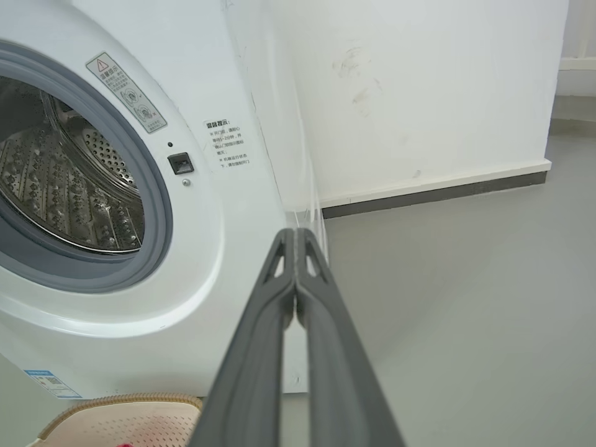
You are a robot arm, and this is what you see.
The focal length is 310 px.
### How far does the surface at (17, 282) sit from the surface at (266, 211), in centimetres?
43.2 cm

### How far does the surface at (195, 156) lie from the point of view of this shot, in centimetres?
31.9 cm

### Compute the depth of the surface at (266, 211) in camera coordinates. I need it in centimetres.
33.2 cm

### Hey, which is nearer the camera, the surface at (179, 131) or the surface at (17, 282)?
the surface at (179, 131)

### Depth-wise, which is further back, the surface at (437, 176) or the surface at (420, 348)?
the surface at (437, 176)

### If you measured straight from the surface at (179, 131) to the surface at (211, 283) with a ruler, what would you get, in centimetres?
19.5 cm

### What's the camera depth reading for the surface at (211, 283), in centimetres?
39.9 cm

